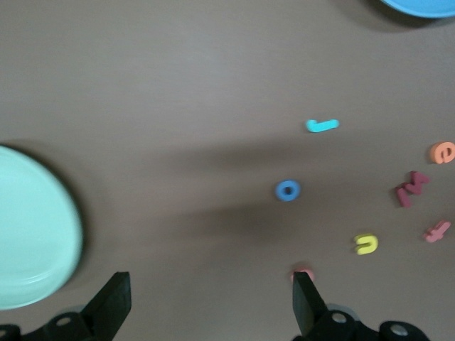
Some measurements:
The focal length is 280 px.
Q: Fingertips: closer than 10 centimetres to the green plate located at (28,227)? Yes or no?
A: no
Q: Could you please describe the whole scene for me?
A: A plain grey-brown surface holds several small, colourful pieces that look like letters or numbers, mostly towards the right. Round plate-like items are partly visible at the left edge and the top right corner. Dark gripper fingers reach in from the bottom of the view.
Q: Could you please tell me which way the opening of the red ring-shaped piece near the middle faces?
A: The ring-shaped piece near the middle is actually blue, and it is a closed ring.
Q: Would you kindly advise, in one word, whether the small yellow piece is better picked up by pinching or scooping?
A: Pinching
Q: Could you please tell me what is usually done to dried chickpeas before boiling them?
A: They are soaked in water.
